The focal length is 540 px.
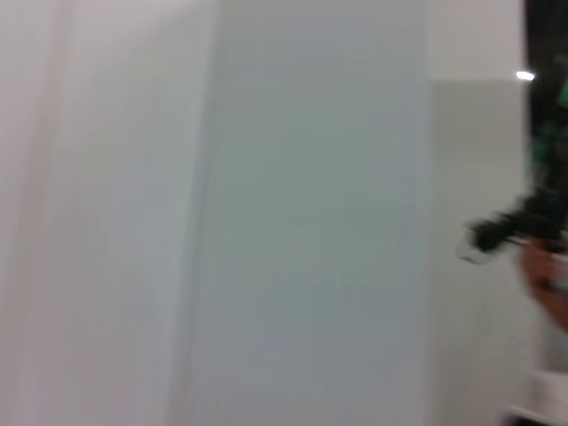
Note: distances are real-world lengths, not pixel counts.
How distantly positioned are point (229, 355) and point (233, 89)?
18.29 inches

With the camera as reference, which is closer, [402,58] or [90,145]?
[90,145]

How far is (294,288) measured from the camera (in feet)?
2.845

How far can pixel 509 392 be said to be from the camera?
5.760ft

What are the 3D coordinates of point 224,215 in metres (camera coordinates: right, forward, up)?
(-0.092, 0.921, 0.000)

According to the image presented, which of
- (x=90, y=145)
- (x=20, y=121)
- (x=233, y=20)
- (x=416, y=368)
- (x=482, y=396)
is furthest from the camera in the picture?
(x=482, y=396)

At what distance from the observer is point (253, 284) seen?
881 millimetres

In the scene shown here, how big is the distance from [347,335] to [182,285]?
27.2cm

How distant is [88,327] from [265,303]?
1.024ft

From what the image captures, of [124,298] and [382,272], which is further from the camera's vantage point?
[382,272]

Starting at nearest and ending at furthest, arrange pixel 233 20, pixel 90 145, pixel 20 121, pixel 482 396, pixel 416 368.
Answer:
pixel 20 121, pixel 90 145, pixel 416 368, pixel 233 20, pixel 482 396

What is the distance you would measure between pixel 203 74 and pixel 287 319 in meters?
0.440

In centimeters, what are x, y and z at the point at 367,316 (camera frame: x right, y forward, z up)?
(13.9, 83.8, -15.7)

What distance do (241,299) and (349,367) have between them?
199mm

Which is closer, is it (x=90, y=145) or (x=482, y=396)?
(x=90, y=145)

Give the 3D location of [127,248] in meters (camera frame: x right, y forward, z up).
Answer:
(-0.197, 0.711, -0.044)

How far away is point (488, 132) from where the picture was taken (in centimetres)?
200.4

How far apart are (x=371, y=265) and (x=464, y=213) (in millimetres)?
1209

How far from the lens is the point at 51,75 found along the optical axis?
22.41 inches

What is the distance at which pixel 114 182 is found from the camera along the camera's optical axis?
0.681 meters

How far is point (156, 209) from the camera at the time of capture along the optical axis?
2.582 ft

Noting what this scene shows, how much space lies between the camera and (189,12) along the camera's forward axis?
2.896 ft

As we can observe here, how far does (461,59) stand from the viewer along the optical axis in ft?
6.881
